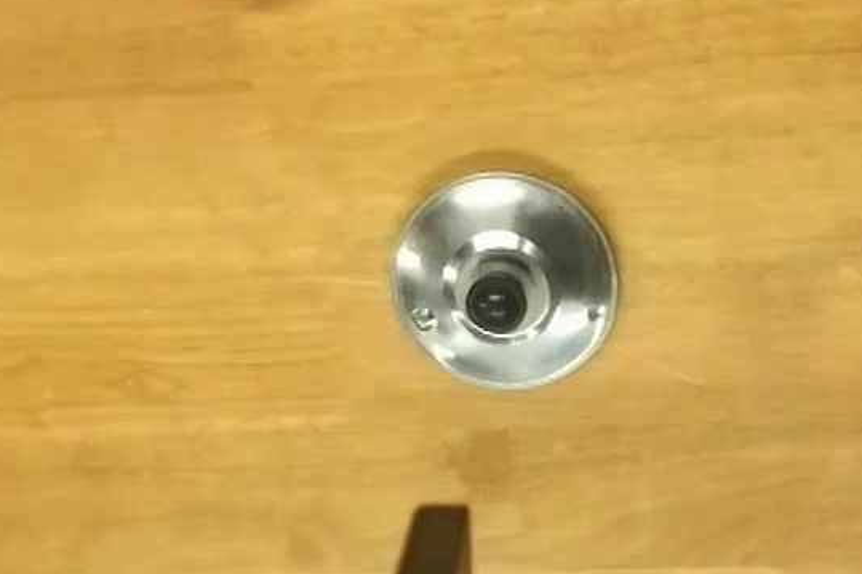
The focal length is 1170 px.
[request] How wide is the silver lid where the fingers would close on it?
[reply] Approx. 9.5 cm.
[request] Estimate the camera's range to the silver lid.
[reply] Approx. 48.0 cm.
